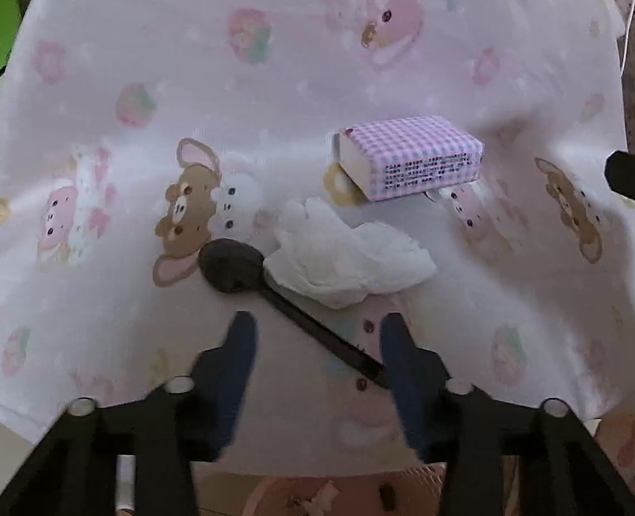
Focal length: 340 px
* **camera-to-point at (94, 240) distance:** 6.8 in
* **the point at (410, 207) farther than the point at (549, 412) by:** 5.1 in
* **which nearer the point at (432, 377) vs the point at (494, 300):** The point at (432, 377)
